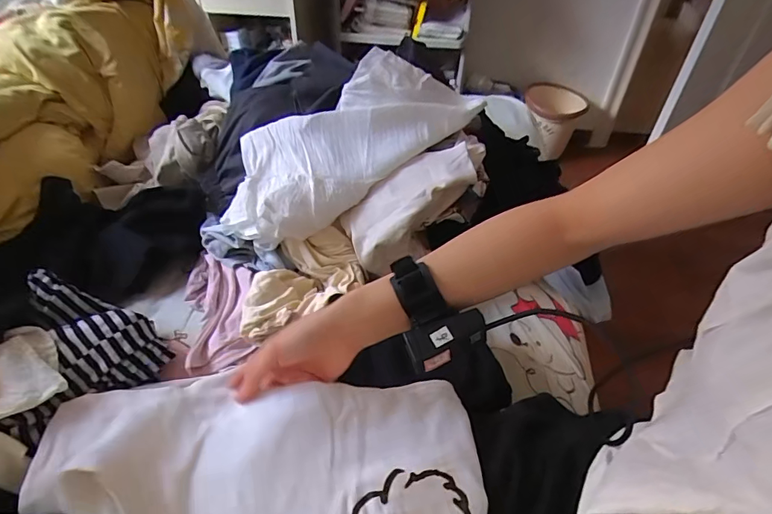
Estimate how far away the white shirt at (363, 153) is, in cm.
68.1
